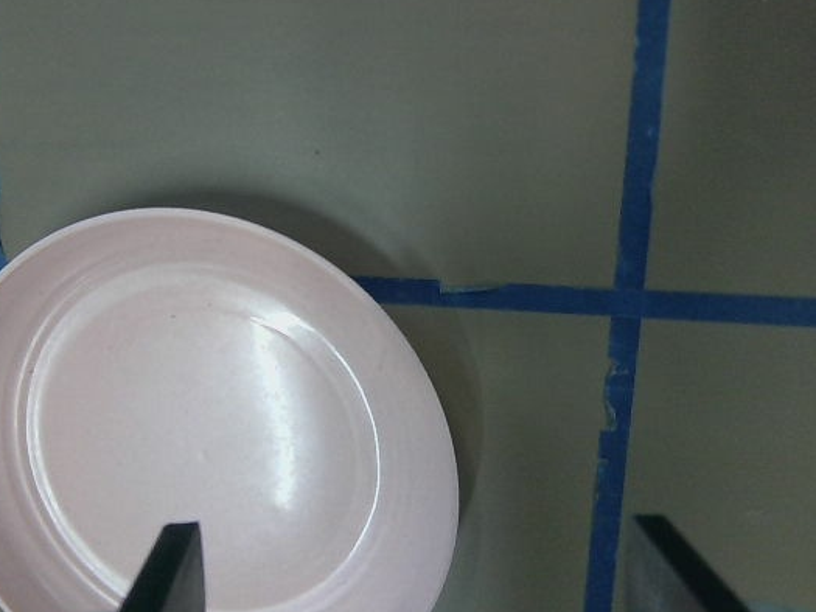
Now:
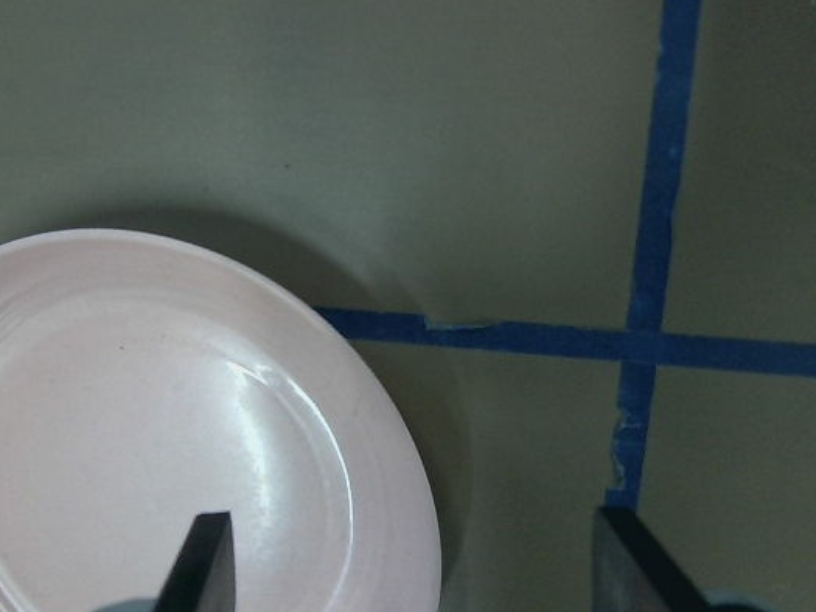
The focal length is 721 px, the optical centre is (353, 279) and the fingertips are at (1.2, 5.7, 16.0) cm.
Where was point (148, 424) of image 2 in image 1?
[196, 384]
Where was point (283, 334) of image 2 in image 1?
[318, 299]
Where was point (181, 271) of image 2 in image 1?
[226, 245]
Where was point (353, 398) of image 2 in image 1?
[379, 355]
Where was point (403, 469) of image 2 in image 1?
[424, 417]
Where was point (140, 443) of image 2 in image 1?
[189, 401]
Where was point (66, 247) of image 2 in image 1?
[124, 226]
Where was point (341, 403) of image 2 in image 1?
[368, 359]
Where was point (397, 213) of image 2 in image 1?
[414, 192]
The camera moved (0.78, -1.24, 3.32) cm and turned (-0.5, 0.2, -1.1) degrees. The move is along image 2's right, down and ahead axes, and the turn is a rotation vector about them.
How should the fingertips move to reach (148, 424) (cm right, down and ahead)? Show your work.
Match in image 1: (196, 384)
Lens distortion: small
Without the rotation = (196, 384) rotated by (0.5, -0.2, 1.1) degrees = (192, 375)
Shift in y = 375 - 424 = -49 px
Pixels from centre = 375 - 279 = 96 px
Depth = (focal length × move down - pixels from centre × move ahead) / shift = (721 × (-1.24) - 96 × 3.32) / (-49) = (-894.04 - 318.72) / (-49) = -1212.76 / (-49) = 24.8 cm
Right of the camera = (x - centre x) × depth / focal length = (148 - 353) × 24.8 / 721 = -7.1 cm
Down from the camera = (y - centre y) × depth / focal length = (424 - 279) × 24.8 / 721 = 5.0 cm
From the fingertips = (right, down, depth) - fingertips = (-7.1, 5.0, 24.8) - (1.2, 5.7, 16.0) = (-8.3, -0.7, 8.8) cm
Would the fingertips close on that exact spot? no
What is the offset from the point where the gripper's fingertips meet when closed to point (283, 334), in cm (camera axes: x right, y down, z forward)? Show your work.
Match in image 1: (318, 299)
Lens distortion: small
Without the rotation = (318, 299) rotated by (0.5, -0.2, 1.1) degrees = (315, 292)
Shift in y = 292 - 334 = -42 px
Pixels from centre = 292 - 279 = 13 px
Depth = (focal length × move down - pixels from centre × move ahead) / shift = (721 × (-1.24) - 13 × 3.32) / (-42) = (-894.04 - 43.16) / (-42) = -937.2 / (-42) = 22.3 cm
Right of the camera = (x - centre x) × depth / focal length = (283 - 353) × 22.3 / 721 = -2.2 cm
Down from the camera = (y - centre y) × depth / focal length = (334 - 279) × 22.3 / 721 = 1.7 cm
From the fingertips = (right, down, depth) - fingertips = (-2.2, 1.7, 22.3) - (1.2, 5.7, 16.0) = (-3.4, -4.0, 6.3) cm
Would the fingertips close on that exact spot? no
